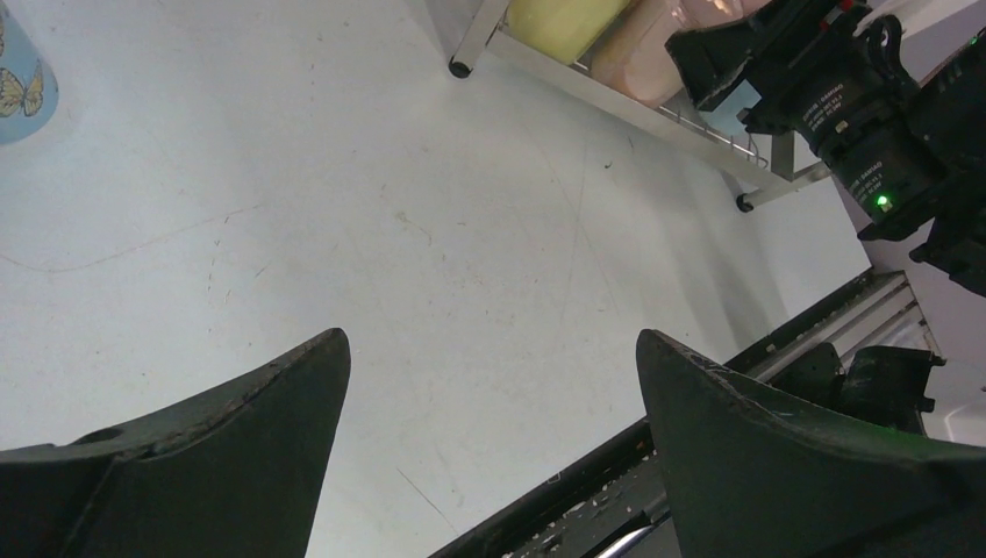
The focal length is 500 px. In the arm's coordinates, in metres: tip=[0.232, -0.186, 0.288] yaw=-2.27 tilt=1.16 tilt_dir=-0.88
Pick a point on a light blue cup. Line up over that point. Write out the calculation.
Light blue cup: pixel (29, 86)
Spot straight below the gripper: (360, 380)
Gap right in the picture ≈ -0.224 m
Gap up in the picture ≈ 0.178 m
Picture right, in the arm's axes = (cos(yaw), sin(yaw)) = (cos(-2.27), sin(-2.27)) = (-0.644, -0.765)
Picture up, in the arm's axes = (-sin(yaw), cos(yaw)) = (0.765, -0.644)
Move = gap right × picture right + gap up × picture up = -0.224 × (-0.644, -0.765) + 0.178 × (0.765, -0.644) = (0.280, 0.057) m
Target = tip + move = (0.232, -0.186) + (0.280, 0.057) = (0.512, -0.129) m
Distance to move = √(0.280² + 0.057²) = 0.286 m
Lined up to begin with (within 0.02 m)? 0.286 ≥ 0.02, so no
